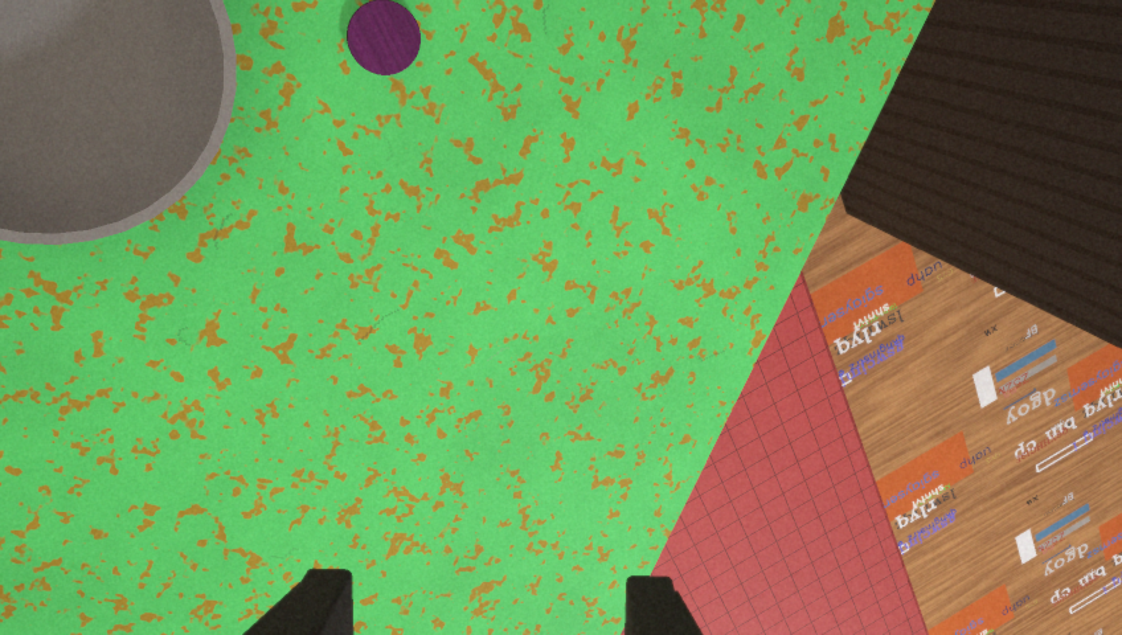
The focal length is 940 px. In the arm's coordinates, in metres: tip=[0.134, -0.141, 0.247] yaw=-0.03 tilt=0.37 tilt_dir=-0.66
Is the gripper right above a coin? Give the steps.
Coin: pixel (384, 37)
Where the gripper would land: (361, 234)
Gap right in the image ≈ 0.010 m
Gap up in the image ≈ 0.058 m
Image right, in the arm's axes = (cos(yaw), sin(yaw)) = (cos(-0.03), sin(-0.03)) = (1.000, -0.030)
Image up, in the arm's axes = (-sin(yaw), cos(yaw)) = (0.030, 1.000)
Move = gap right × image right + gap up × image up = 0.010 × (1.000, -0.030) + 0.058 × (0.030, 1.000) = (0.012, 0.058) m
Target = tip + move = (0.134, -0.141) + (0.012, 0.058) = (0.146, -0.083) m
Distance to move = √(0.012² + 0.058²) = 0.059 m
Lined up (within 0.02 m)? 0.059 ≥ 0.02, so no
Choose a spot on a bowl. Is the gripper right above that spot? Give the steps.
Bowl: pixel (107, 111)
Where the gripper would land: (361, 234)
Gap right in the image ≈ -0.065 m
Gap up in the image ≈ 0.041 m
Image right, in the arm's axes = (cos(yaw), sin(yaw)) = (cos(-0.03), sin(-0.03)) = (1.000, -0.030)
Image up, in the arm's axes = (-sin(yaw), cos(yaw)) = (0.030, 1.000)
Move = gap right × image right + gap up × image up = -0.065 × (1.000, -0.030) + 0.041 × (0.030, 1.000) = (-0.064, 0.043) m
Target = tip + move = (0.134, -0.141) + (-0.064, 0.043) = (0.070, -0.098) m
Distance to move = √((-0.064)² + 0.043²) = 0.077 m
Lined up (within 0.02 m)? 0.077 ≥ 0.02, so no
